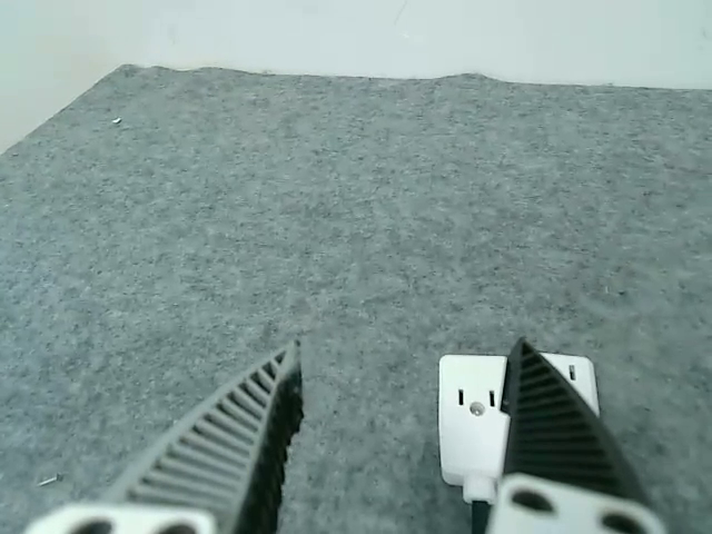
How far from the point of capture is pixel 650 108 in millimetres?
362

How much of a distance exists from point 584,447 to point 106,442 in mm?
215

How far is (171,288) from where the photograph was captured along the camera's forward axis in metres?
0.295

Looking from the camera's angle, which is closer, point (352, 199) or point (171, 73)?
point (352, 199)

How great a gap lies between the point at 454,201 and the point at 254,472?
0.258 m

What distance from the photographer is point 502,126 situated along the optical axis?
369mm

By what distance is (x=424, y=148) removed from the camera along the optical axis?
1.186ft

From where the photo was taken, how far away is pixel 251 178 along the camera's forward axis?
1.193ft

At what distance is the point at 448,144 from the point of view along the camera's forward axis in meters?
0.362

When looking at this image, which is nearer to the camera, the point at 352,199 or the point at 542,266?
the point at 542,266

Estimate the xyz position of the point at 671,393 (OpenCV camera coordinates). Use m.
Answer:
(0.134, 0.053, 0.213)

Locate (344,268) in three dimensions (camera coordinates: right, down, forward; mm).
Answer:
(-6, 0, 288)

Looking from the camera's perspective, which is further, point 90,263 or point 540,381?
point 90,263

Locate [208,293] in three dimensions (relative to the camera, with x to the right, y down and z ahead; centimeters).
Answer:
(-8.3, 1.4, 28.8)

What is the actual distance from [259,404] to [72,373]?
0.205m

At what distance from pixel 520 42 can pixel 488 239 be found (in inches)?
7.88

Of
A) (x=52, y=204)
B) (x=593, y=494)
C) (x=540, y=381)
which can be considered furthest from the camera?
(x=52, y=204)

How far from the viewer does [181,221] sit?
1.106 ft

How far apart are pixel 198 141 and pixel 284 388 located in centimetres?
34.6

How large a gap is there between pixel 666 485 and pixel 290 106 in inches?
14.53

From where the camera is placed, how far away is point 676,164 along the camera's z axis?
0.318 m

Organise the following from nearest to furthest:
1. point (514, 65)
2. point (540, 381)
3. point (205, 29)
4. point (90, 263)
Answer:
point (540, 381) → point (90, 263) → point (514, 65) → point (205, 29)

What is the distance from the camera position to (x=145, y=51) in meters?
0.503
